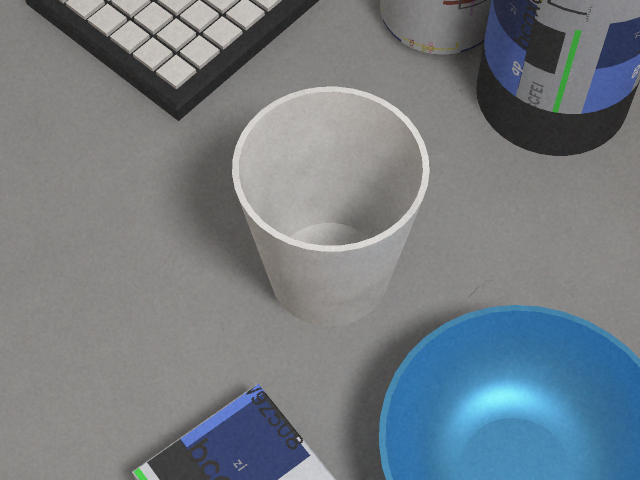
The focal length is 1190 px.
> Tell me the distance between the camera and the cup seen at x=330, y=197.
62.2 cm.
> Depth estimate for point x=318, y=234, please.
63.6 cm.
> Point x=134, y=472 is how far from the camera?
54.9 cm.
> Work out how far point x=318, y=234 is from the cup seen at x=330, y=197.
2.4 cm.
